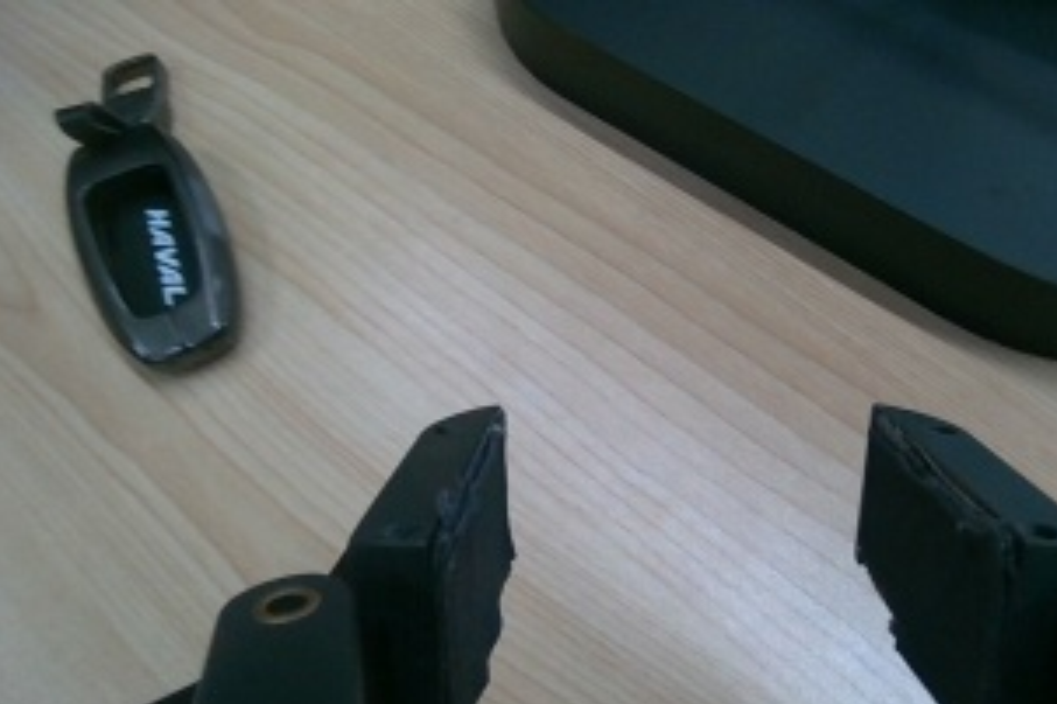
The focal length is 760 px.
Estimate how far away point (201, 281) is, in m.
0.22
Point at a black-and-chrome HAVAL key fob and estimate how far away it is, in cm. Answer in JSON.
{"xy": [141, 201], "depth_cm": 23.3}
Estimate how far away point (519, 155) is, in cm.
25.0
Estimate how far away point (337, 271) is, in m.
0.23
